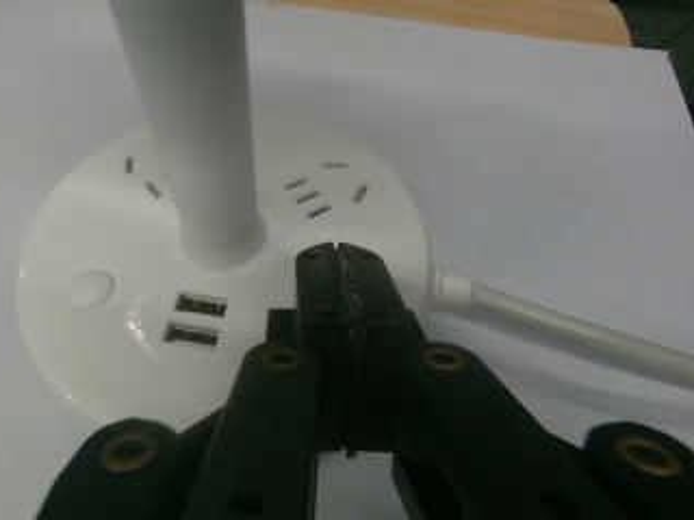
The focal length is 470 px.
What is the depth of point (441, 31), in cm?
24.8
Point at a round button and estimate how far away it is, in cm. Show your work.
Location: (92, 289)
Edges: (69, 300), (112, 278)
Span in pixels = √((112 - 69)² + (300 - 278)²) = 48 px
Actual span ≈ 1.2 cm
Distance = focal length · actual span / span in pixels = 470 · 1.2 / 48 = 11.8 cm
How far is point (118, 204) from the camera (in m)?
0.141
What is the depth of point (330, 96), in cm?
21.7
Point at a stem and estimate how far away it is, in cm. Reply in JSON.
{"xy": [187, 107], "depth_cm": 8.8}
